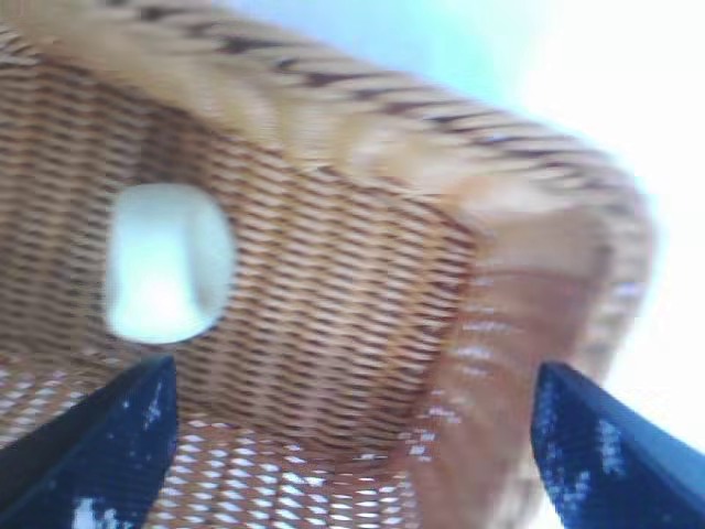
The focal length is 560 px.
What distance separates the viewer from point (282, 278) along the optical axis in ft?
0.81

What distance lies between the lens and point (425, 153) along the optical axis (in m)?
0.17

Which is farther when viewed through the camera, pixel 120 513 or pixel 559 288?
pixel 559 288

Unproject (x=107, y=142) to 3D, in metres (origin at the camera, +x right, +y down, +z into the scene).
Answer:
(-0.098, -0.045, 0.236)

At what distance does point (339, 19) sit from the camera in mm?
230

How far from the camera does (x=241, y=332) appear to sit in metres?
0.25

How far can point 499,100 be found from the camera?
0.23 m

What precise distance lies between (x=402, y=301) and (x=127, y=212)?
0.383ft

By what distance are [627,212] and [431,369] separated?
0.12m

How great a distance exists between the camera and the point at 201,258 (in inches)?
8.74

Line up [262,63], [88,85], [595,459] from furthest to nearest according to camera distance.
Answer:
1. [88,85]
2. [262,63]
3. [595,459]

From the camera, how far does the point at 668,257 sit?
0.25 m

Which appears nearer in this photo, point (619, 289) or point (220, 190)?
point (619, 289)

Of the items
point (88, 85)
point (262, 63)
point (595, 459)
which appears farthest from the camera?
point (88, 85)

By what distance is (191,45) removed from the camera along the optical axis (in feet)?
0.53

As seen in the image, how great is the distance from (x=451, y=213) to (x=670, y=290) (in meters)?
0.11

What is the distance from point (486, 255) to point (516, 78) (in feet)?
0.24

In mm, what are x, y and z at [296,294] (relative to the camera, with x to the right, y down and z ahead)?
(-22, 18, 247)

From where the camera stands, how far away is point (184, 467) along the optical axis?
238mm

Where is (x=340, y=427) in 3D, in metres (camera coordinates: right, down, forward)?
(-0.003, 0.079, 0.260)

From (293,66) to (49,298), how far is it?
16.6 cm

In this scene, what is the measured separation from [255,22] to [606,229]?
11.2cm
